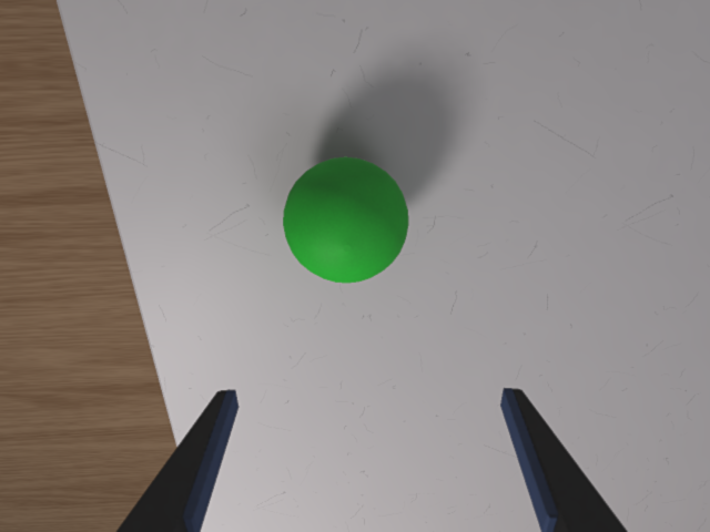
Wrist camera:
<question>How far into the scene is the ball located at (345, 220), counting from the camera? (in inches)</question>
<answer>7.6</answer>
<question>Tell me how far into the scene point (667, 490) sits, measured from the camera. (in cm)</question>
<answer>36.3</answer>
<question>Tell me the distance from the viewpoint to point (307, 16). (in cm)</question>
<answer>20.6</answer>
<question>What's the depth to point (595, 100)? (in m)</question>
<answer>0.226</answer>
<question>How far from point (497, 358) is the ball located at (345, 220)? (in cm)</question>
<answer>15.9</answer>
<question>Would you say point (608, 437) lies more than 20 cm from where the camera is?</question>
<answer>Yes.</answer>
